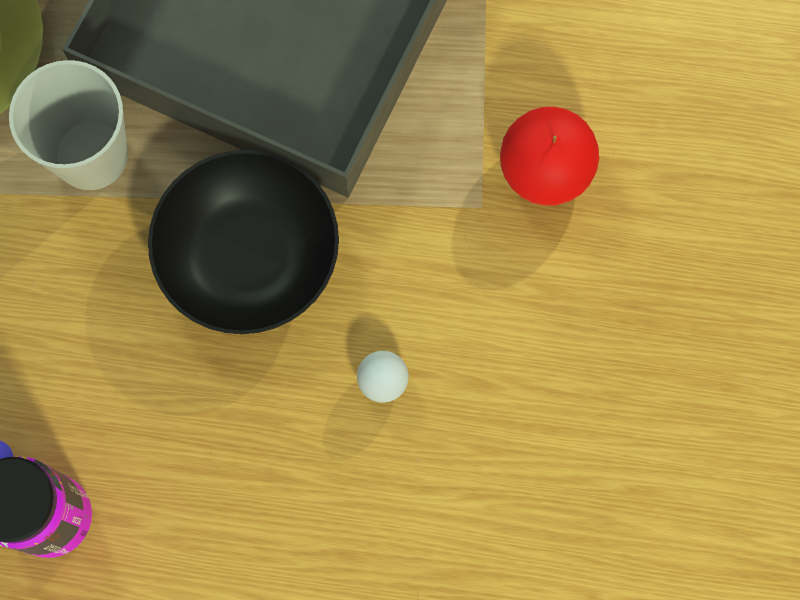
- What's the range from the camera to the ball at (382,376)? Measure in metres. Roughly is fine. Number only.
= 1.2
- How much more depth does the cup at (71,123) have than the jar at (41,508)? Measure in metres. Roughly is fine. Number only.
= 0.2
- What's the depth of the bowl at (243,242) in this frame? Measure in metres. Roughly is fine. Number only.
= 1.2
